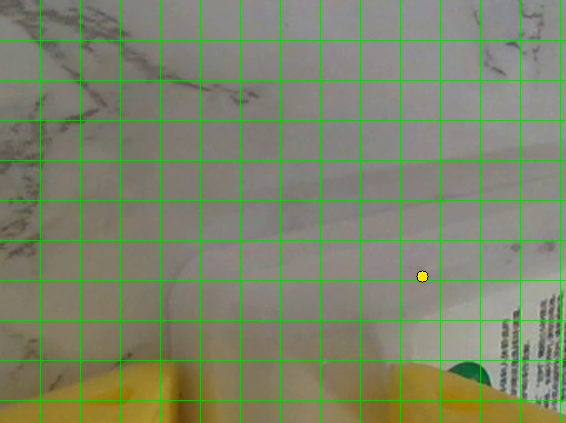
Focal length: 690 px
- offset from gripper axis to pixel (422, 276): right by 2 centimetres, up by 2 centimetres
